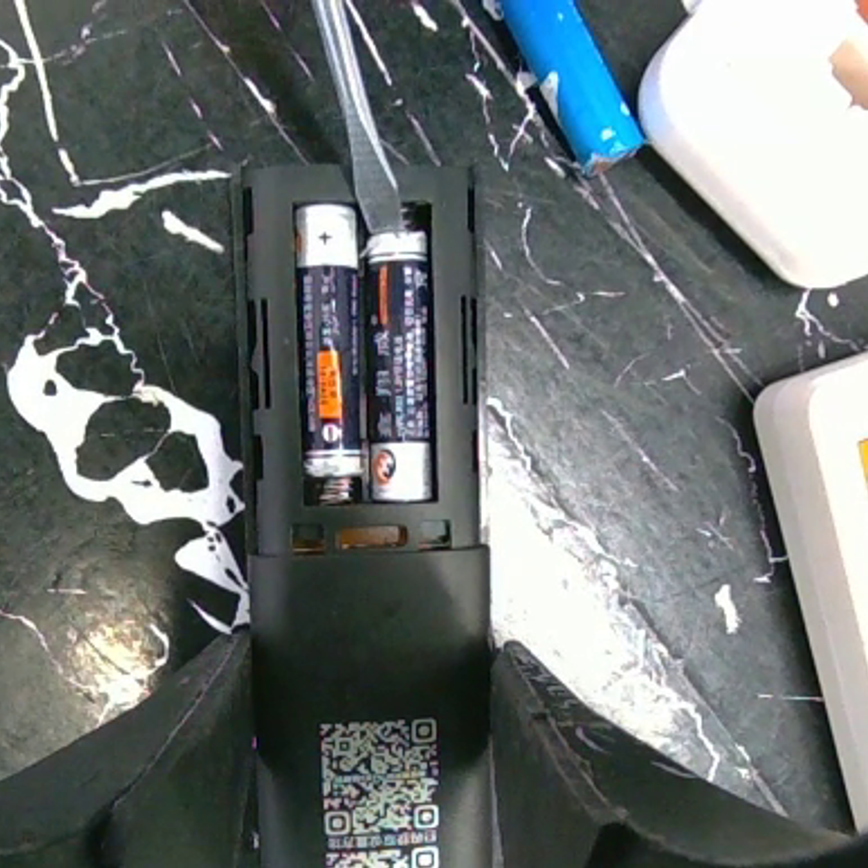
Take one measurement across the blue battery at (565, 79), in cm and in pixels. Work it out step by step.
Physical size ≈ 1.0 cm
Edges: (541, 92), (603, 60)
Apparent size = √((603 − 541)² + (92 − 60)²) = 70 px
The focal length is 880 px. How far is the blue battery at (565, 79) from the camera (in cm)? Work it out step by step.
Depth = focal length × physical size ÷ apparent size = 880 × 1.0 ÷ 70 = 12.6 cm
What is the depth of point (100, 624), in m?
0.149
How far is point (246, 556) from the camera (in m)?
0.150
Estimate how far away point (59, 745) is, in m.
0.151
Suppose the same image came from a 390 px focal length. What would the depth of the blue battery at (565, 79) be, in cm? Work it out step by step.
Depth = focal length × physical size ÷ apparent size = 390 × 1.0 ÷ 70 = 5.6 cm
